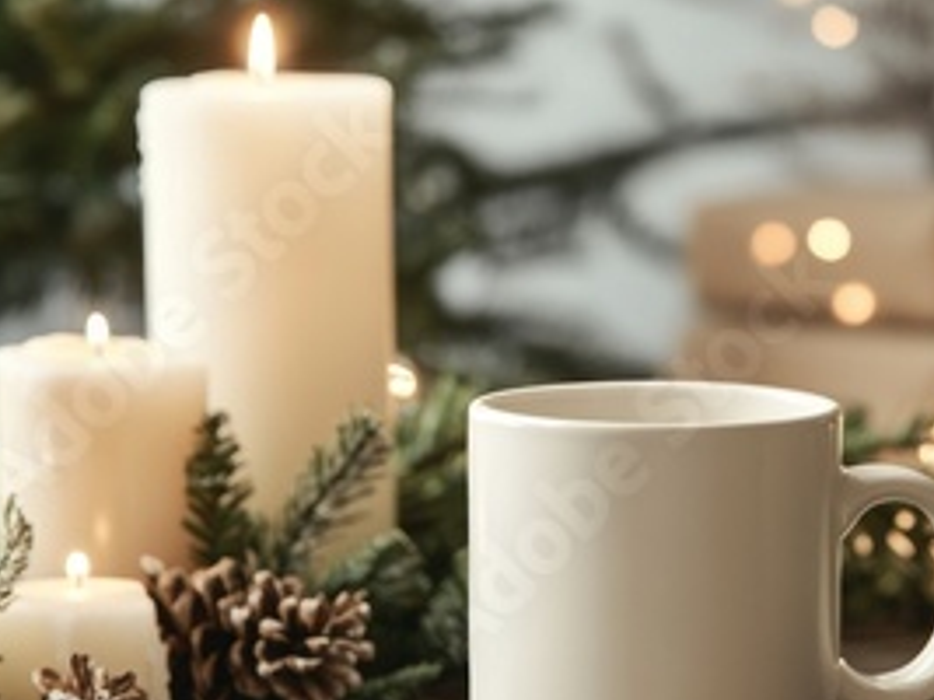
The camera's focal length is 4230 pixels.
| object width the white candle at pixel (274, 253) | 65 millimeters |
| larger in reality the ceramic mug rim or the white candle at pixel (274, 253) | The white candle |
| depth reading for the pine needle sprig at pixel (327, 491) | 1093 millimeters |
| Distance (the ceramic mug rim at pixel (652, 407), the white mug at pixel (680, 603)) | 80 millimeters |
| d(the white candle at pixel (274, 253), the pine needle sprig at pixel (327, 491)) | 65 millimeters |
